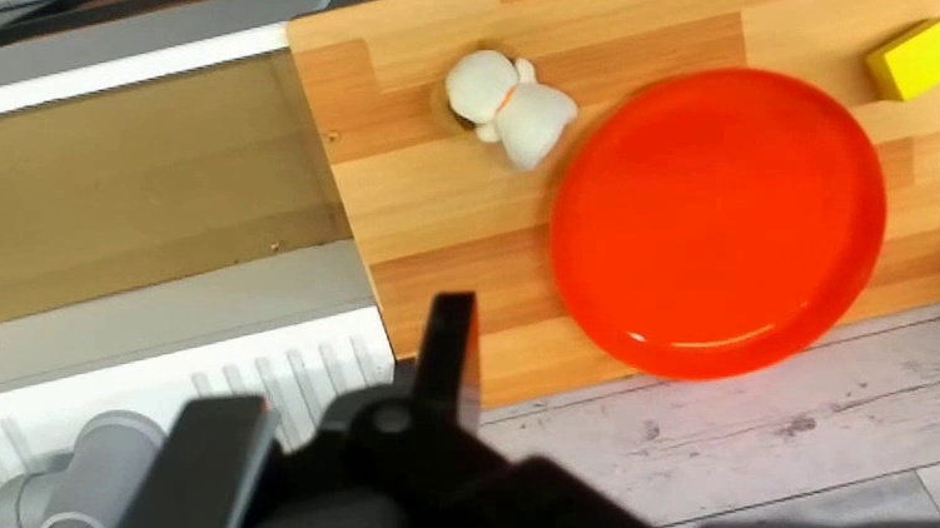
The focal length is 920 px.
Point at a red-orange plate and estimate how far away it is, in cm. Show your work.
Location: (722, 197)
Opposite edges: (552, 256), (883, 190)
Apparent size = sqrt((883 - 552)^2 + (256 - 190)^2) = 338 px
Physical size ≈ 18.0 cm
Depth = focal length * physical size / apparent size = 920 * 18.0 / 338 = 49.0 cm
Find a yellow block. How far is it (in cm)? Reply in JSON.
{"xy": [929, 53], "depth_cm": 44.3}
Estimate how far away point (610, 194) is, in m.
0.489
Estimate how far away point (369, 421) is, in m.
0.111
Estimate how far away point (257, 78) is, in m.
0.536
